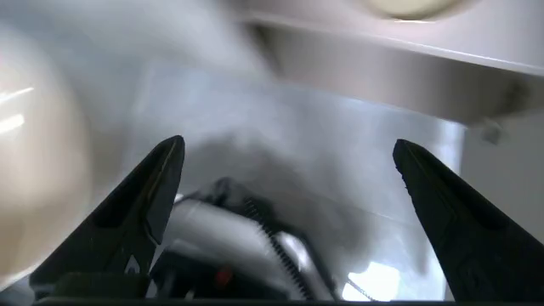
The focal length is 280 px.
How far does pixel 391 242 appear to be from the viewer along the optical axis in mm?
699

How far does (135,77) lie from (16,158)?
33.6cm

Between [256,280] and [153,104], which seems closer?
[256,280]

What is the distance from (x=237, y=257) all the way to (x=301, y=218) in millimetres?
275

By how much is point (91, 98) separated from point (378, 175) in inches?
29.29

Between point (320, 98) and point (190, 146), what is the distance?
1.294 feet

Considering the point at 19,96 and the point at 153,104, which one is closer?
the point at 19,96

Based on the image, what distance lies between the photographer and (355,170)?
0.70 meters

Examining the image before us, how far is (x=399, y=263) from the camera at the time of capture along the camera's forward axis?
70.2cm

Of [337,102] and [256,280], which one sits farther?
[337,102]

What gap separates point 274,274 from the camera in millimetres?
500

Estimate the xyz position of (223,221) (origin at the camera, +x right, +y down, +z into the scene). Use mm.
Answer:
(-88, 131, 521)

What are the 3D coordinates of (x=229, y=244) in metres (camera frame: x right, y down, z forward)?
(-0.077, 0.173, 0.519)

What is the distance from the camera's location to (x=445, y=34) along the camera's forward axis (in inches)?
13.46

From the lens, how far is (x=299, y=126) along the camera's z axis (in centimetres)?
72.8

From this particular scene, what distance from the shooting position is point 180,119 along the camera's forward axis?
0.81 meters

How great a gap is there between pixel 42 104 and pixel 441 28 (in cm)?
75.7

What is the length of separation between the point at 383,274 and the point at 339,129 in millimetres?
392

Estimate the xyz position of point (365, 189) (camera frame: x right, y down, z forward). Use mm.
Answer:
(239, 95, 703)

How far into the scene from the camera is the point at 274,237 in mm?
506

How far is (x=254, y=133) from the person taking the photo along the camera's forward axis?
2.490ft
